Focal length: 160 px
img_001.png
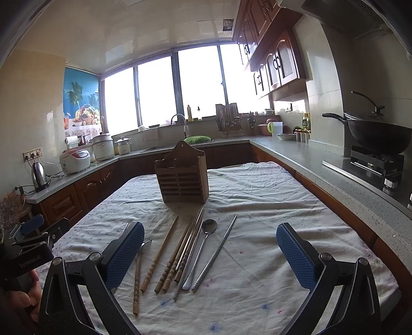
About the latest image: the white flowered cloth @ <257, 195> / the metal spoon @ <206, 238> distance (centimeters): 22.6
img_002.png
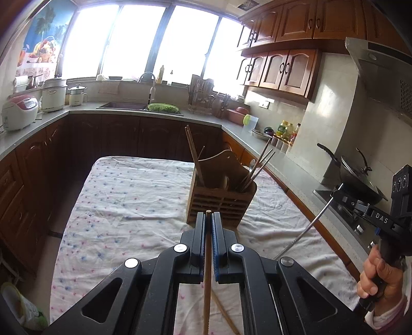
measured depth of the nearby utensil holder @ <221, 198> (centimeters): 35.6
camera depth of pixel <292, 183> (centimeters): 64.8
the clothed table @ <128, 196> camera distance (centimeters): 40.6
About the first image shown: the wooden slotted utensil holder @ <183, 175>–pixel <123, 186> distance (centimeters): 44.2
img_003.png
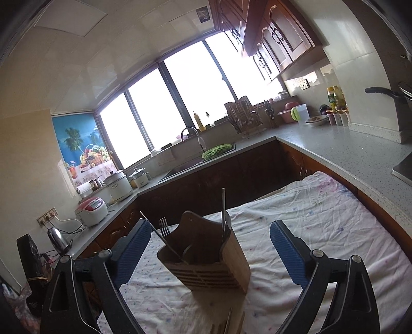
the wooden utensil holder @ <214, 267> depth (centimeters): 23.0
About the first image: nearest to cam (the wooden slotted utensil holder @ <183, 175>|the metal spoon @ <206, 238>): metal spoon
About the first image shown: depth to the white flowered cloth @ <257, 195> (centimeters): 46.5
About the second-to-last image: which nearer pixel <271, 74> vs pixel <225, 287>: pixel <225, 287>
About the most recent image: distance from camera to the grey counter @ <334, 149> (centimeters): 47.8
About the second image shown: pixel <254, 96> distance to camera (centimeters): 185.3
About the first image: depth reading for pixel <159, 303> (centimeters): 16.8
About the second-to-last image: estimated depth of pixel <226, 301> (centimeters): 21.7
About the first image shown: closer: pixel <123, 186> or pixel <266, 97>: pixel <123, 186>
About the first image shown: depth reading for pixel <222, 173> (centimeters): 71.0
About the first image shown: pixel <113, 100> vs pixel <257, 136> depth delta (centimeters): 39.0
